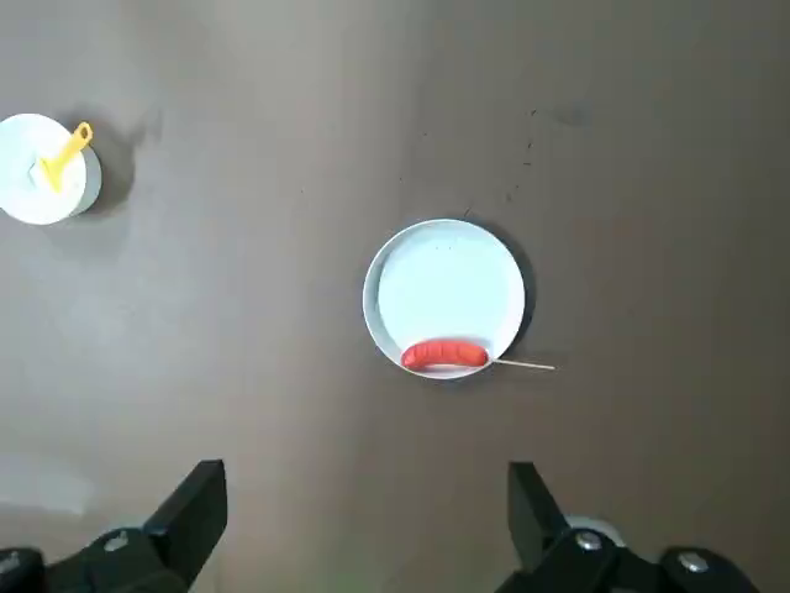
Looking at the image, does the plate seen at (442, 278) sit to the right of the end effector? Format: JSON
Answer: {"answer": true}
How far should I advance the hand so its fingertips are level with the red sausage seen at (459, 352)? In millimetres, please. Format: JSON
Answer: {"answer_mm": 383}
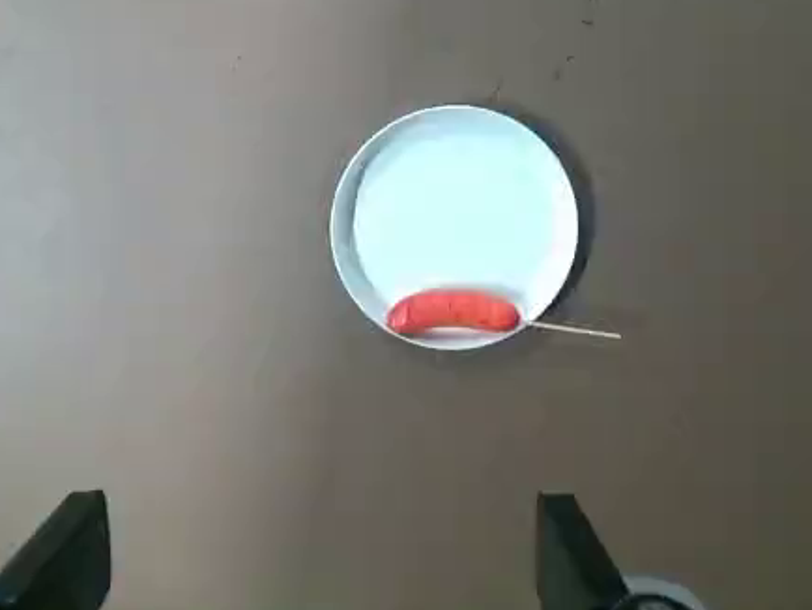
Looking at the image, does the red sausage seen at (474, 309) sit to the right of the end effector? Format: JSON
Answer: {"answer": true}
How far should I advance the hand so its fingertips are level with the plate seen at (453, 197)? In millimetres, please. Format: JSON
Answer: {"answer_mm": 402}
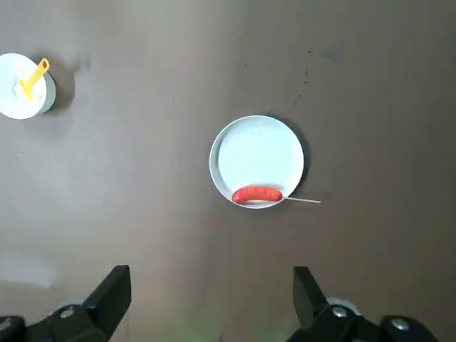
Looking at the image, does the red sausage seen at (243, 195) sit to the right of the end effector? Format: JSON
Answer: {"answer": true}
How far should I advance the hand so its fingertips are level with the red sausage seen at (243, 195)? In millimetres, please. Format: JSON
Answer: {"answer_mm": 384}
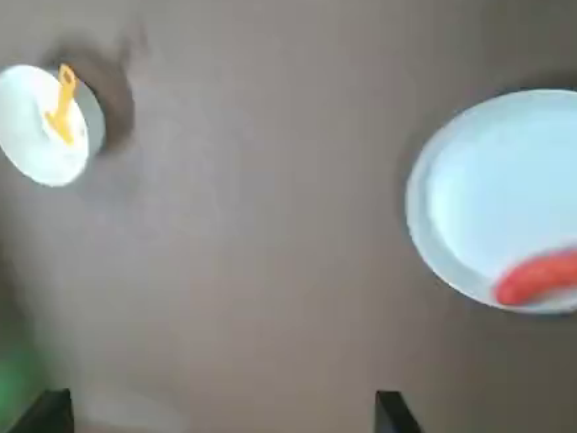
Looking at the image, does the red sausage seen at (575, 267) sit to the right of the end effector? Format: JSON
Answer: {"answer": true}
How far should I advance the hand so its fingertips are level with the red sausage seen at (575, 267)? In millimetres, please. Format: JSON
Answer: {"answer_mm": 232}
